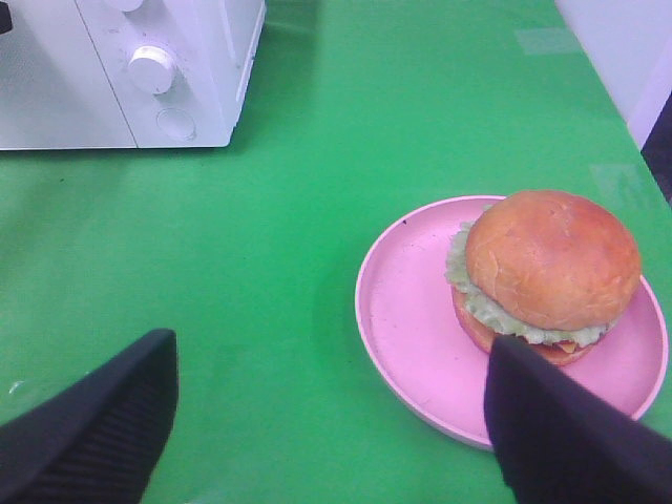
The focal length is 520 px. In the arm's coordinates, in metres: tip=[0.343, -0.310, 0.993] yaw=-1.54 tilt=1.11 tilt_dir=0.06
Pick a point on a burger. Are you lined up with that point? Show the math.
Burger: at (551, 257)
Going straight down, the gripper lands: below the image
Offset right in the image ≈ 0.118 m
Offset up in the image ≈ 0.130 m
Image right, in the arm's axes = (cos(yaw), sin(yaw)) = (cos(-1.54), sin(-1.54)) = (0.031, -1.000)
Image up, in the arm's axes = (-sin(yaw), cos(yaw)) = (1.000, 0.031)
Move = offset right * image right + offset up * image up = 0.118 * (0.031, -1.000) + 0.130 * (1.000, 0.031) = (0.134, -0.114) m
Target = tip + move = (0.343, -0.310) + (0.134, -0.114) = (0.477, -0.424) m
Length of the move = sqrt(0.134^2 + (-0.114)^2) = 0.176 m
Lined up (within 0.02 m)? 0.176 >= 0.02, so no
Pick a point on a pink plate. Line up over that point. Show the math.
Pink plate: at (410, 316)
Going straight down, the gripper lands: below the image
Offset right in the image ≈ 0.049 m
Offset up in the image ≈ 0.157 m
Image right, in the arm's axes = (cos(yaw), sin(yaw)) = (cos(-1.54), sin(-1.54)) = (0.031, -1.000)
Image up, in the arm's axes = (-sin(yaw), cos(yaw)) = (1.000, 0.031)
Move = offset right * image right + offset up * image up = 0.049 * (0.031, -1.000) + 0.157 * (1.000, 0.031) = (0.159, -0.044) m
Target = tip + move = (0.343, -0.310) + (0.159, -0.044) = (0.502, -0.354) m
Length of the move = sqrt(0.159^2 + (-0.044)^2) = 0.165 m
Lined up already (within 0.02 m)? 0.165 >= 0.02, so no
